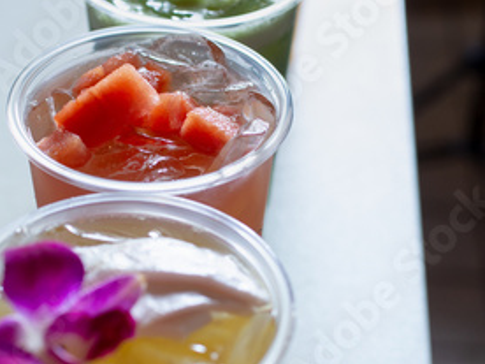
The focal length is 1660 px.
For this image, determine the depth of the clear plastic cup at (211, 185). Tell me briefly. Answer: The camera is separated from the clear plastic cup at (211, 185) by 53.7 centimeters.
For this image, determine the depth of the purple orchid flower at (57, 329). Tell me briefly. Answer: The camera is separated from the purple orchid flower at (57, 329) by 46.1 centimeters.
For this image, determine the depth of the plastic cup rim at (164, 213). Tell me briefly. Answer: The camera is separated from the plastic cup rim at (164, 213) by 51.6 centimeters.
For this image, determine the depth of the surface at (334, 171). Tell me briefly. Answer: The camera is separated from the surface at (334, 171) by 75.0 centimeters.
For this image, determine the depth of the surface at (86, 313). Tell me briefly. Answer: The camera is separated from the surface at (86, 313) by 46.2 centimeters.
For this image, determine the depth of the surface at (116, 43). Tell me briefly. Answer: The camera is separated from the surface at (116, 43) by 60.3 centimeters.
